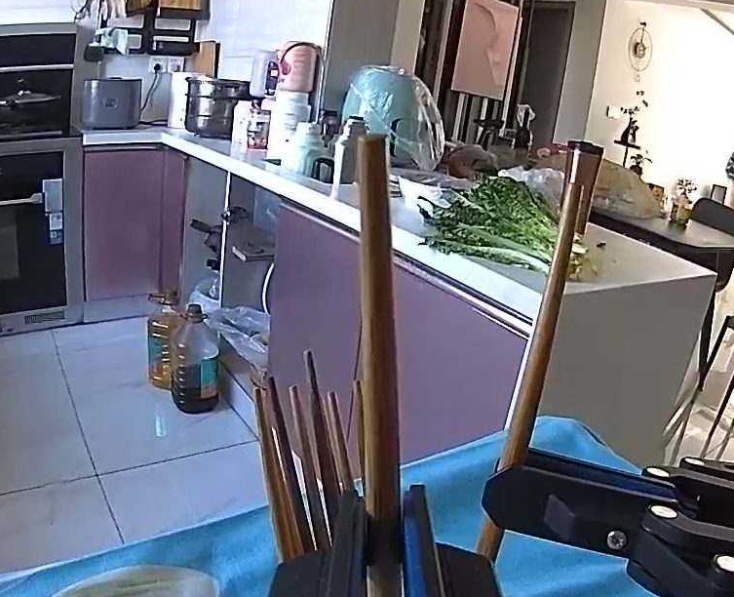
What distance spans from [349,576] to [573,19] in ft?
15.705

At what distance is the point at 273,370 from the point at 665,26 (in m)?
4.607

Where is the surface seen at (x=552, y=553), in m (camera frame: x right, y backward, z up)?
(0.143, -0.417, -0.194)

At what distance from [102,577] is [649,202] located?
98.33 inches

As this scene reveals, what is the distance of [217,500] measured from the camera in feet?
4.818

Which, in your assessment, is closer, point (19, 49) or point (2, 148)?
point (2, 148)

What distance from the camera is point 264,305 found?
1785 mm

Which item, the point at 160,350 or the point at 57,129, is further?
the point at 57,129

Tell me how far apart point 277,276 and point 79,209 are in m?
1.088

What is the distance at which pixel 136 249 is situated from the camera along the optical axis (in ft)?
7.567

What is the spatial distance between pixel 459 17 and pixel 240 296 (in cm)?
253.7

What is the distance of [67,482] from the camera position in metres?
1.413

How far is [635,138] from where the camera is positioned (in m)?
4.527

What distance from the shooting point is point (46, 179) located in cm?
198.2

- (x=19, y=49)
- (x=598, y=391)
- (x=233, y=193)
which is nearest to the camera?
(x=598, y=391)

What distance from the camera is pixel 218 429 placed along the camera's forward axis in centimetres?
176.5

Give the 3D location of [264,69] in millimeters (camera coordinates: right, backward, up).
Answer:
(-345, -1917, 778)

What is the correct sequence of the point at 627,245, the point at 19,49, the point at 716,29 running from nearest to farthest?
the point at 627,245
the point at 19,49
the point at 716,29

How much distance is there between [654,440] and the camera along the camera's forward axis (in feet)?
3.795

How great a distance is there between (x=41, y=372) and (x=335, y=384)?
1234 millimetres

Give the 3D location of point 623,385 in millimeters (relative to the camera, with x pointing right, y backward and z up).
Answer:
(452, -984, -147)

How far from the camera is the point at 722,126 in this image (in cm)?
507.4

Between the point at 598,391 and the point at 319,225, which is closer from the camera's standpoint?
the point at 598,391
